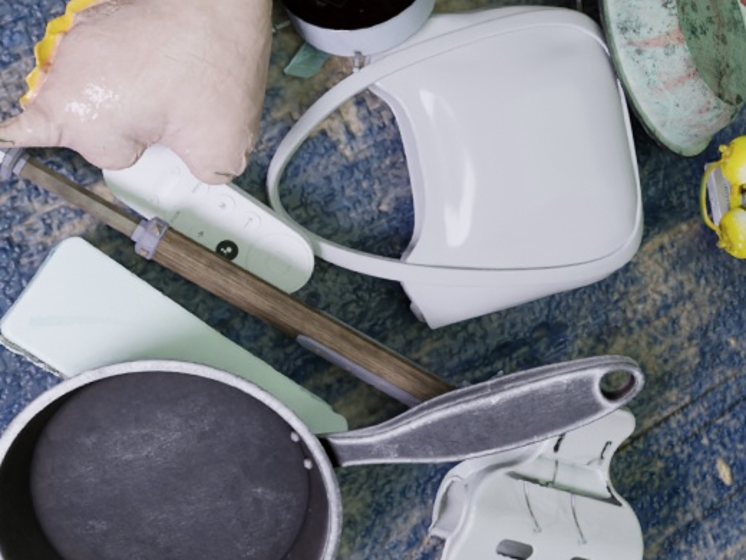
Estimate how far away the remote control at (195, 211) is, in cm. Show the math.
Edge pixels: (103, 171), (307, 282)
Actual size parallel to the image plane ≈ 13.4 cm
Size in the image = √((307 − 103)² + (282 − 171)²) = 232 px
Focal length ≈ 1320 px
Distance = focal length × actual size ÷ size in the image = 1320 × 13.4 ÷ 232 = 76.2 cm
